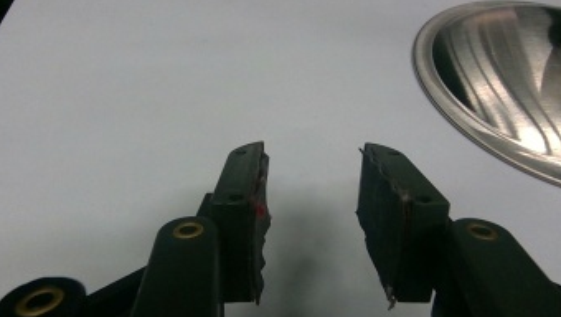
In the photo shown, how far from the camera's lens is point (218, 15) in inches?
8.45

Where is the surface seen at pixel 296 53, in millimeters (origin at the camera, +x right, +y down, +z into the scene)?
(8, -56, 193)

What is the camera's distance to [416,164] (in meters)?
0.147

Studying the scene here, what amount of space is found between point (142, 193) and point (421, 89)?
0.448 feet

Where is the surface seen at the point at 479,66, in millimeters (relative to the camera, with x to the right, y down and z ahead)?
(100, -46, 180)

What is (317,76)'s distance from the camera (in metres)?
0.181

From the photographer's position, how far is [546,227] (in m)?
0.129

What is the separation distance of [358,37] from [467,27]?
0.061 metres

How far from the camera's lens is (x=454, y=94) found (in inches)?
6.60

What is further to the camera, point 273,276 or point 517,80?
point 517,80

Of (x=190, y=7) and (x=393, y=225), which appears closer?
(x=393, y=225)

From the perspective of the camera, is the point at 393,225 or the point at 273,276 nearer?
the point at 393,225

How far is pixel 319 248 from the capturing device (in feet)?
0.404

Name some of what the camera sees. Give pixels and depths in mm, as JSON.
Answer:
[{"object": "cup", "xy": [527, 103], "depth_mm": 164}]

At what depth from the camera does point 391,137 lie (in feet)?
0.512

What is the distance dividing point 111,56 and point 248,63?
0.072 metres

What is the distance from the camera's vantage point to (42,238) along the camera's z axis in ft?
0.404

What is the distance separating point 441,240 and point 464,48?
0.157m
